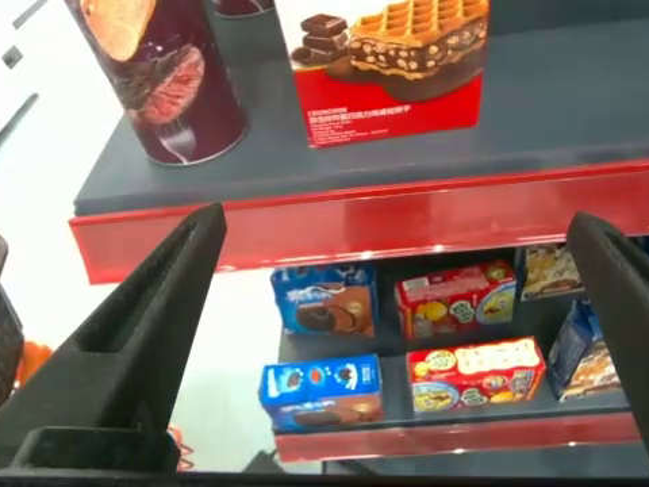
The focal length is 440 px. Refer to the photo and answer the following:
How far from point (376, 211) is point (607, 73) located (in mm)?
170

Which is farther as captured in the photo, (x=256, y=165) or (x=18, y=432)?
(x=256, y=165)

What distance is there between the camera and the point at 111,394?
75 millimetres

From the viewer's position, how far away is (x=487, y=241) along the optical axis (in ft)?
0.78

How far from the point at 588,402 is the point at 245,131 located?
497 mm

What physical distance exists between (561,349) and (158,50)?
0.49 m

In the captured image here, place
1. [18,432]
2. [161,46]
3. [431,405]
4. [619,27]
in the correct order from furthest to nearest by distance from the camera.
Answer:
1. [431,405]
2. [619,27]
3. [161,46]
4. [18,432]

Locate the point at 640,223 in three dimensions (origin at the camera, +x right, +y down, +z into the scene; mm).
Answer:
(169, -11, 223)

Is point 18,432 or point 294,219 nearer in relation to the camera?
point 18,432

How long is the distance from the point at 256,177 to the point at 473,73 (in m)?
0.13

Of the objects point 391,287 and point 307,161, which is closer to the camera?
point 307,161

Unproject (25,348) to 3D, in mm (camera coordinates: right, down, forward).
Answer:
(-238, 84, 371)

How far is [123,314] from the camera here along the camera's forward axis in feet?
0.30

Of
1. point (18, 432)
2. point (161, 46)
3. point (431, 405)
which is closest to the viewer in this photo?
point (18, 432)

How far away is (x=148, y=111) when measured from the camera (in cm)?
24.3

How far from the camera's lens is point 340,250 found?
249 mm

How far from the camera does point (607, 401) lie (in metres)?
0.49

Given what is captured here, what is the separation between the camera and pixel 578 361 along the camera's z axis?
0.45m

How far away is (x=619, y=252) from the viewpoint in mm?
102

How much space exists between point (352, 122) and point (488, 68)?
0.11 metres

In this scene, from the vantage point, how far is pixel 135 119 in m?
0.25

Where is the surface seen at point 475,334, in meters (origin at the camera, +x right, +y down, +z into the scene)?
(0.206, 0.124, 0.585)

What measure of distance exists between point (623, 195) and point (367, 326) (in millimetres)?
427
